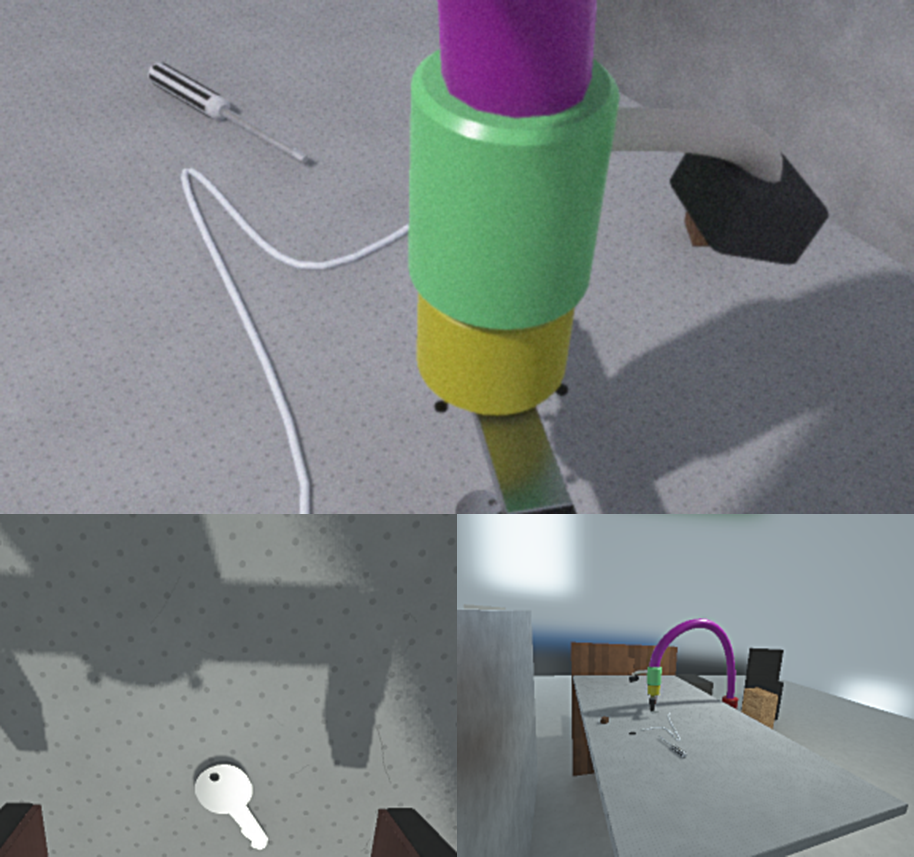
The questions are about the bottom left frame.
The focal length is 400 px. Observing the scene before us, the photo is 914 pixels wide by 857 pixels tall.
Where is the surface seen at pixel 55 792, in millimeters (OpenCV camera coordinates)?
(-70, 44, 156)

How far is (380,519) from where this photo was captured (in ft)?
0.417

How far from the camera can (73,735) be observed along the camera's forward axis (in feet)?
0.488

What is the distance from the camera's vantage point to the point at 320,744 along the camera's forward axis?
0.493ft

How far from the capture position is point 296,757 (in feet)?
0.499

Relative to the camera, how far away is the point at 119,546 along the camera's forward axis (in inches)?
5.06

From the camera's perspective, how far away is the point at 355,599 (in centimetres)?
13.4

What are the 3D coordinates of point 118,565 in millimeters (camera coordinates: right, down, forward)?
(-37, -39, 130)

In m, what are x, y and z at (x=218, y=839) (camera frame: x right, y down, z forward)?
(-0.005, 0.065, 0.164)

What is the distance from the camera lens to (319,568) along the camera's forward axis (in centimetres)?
13.1

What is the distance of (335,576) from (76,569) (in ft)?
0.278

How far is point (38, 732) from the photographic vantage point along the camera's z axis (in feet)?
0.487

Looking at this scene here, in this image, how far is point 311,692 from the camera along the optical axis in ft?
0.473
